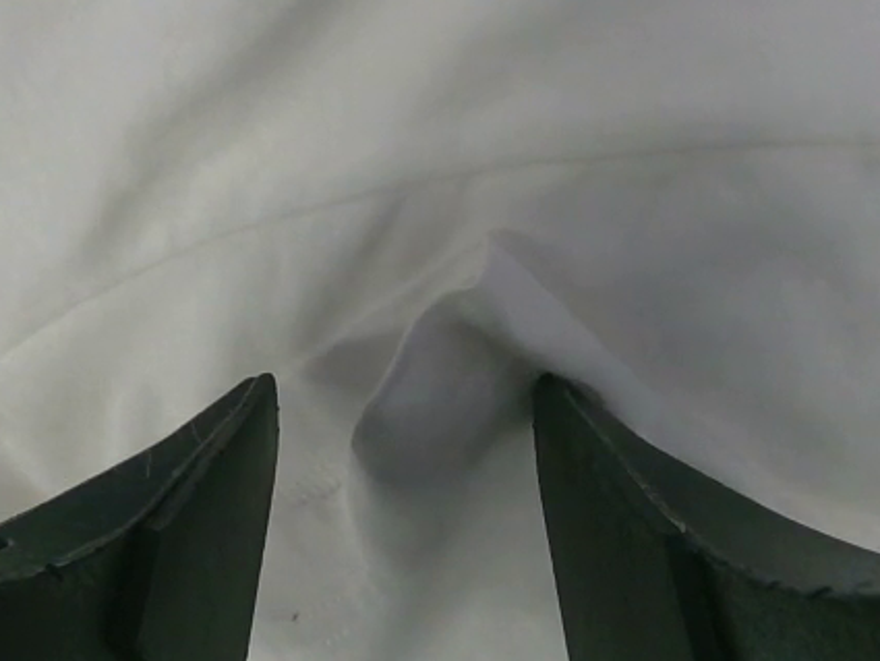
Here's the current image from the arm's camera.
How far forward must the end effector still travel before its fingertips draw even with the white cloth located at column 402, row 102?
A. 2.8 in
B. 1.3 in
B. 1.3 in

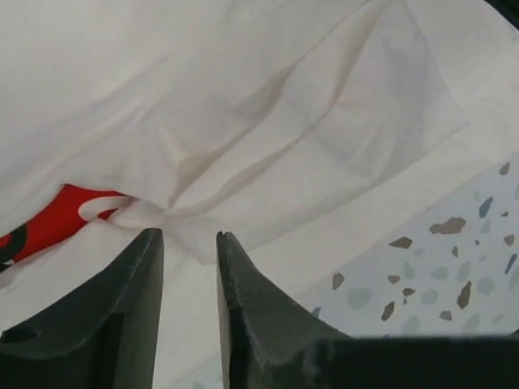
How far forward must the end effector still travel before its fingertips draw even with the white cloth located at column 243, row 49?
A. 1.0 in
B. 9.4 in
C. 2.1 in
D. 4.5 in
D. 4.5 in

